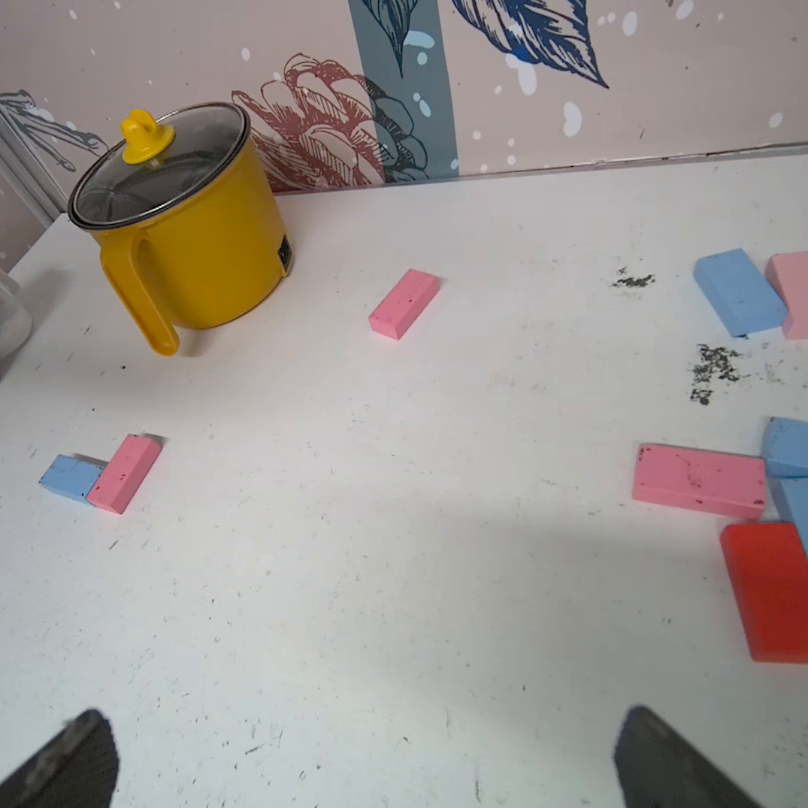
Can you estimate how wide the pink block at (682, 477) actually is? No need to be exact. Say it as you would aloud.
three centimetres
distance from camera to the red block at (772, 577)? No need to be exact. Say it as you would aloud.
twenty-four centimetres
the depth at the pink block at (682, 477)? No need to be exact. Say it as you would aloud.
twenty-eight centimetres
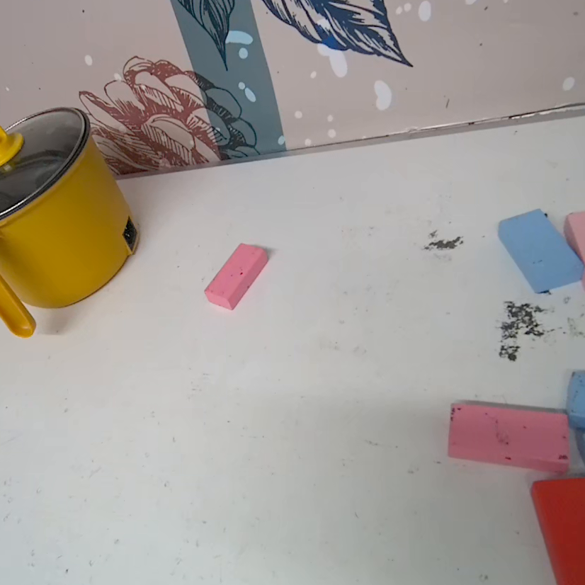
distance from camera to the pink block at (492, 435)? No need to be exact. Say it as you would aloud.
twenty-eight centimetres
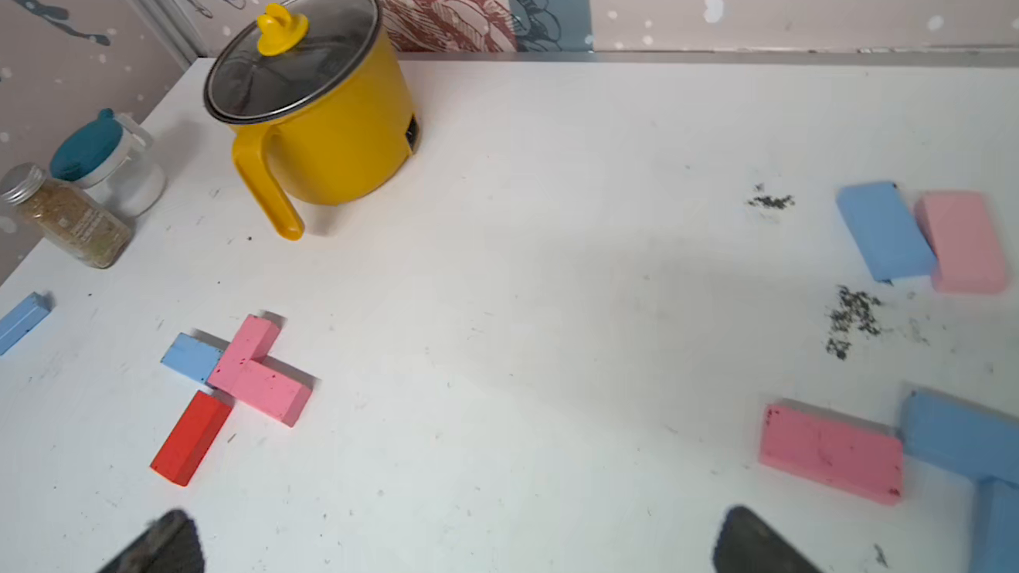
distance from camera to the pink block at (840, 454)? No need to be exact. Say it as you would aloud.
twenty-seven centimetres
